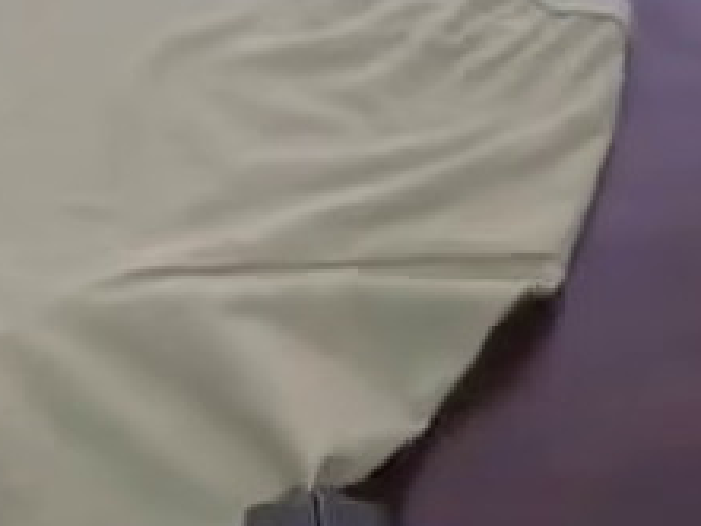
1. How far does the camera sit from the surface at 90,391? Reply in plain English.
Looking through the camera, the surface at 90,391 is about 29 centimetres away.
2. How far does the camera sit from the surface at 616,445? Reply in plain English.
Looking through the camera, the surface at 616,445 is about 27 centimetres away.
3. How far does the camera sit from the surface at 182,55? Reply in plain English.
Looking through the camera, the surface at 182,55 is about 43 centimetres away.
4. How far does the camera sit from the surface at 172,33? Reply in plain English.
Looking through the camera, the surface at 172,33 is about 44 centimetres away.
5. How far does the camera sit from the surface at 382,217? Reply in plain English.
Looking through the camera, the surface at 382,217 is about 34 centimetres away.
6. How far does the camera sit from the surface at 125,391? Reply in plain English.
Looking through the camera, the surface at 125,391 is about 29 centimetres away.
